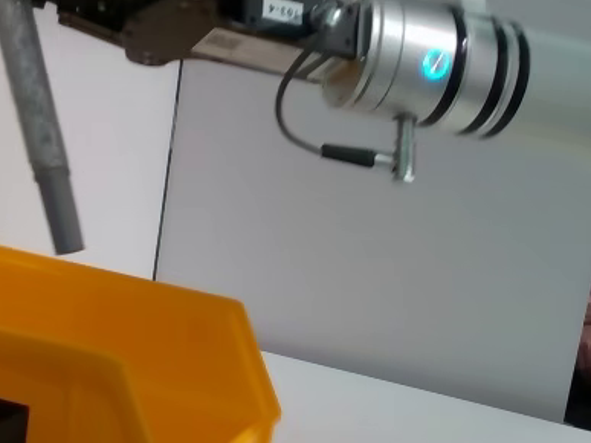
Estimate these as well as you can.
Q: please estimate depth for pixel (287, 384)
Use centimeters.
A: approx. 79 centimeters
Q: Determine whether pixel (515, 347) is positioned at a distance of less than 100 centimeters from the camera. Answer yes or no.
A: yes
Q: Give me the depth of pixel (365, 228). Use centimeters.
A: approx. 86 centimeters
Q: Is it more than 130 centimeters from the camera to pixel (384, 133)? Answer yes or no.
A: no
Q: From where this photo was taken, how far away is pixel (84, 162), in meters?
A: approx. 0.74 meters
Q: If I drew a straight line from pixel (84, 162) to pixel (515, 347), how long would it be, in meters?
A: approx. 0.41 meters
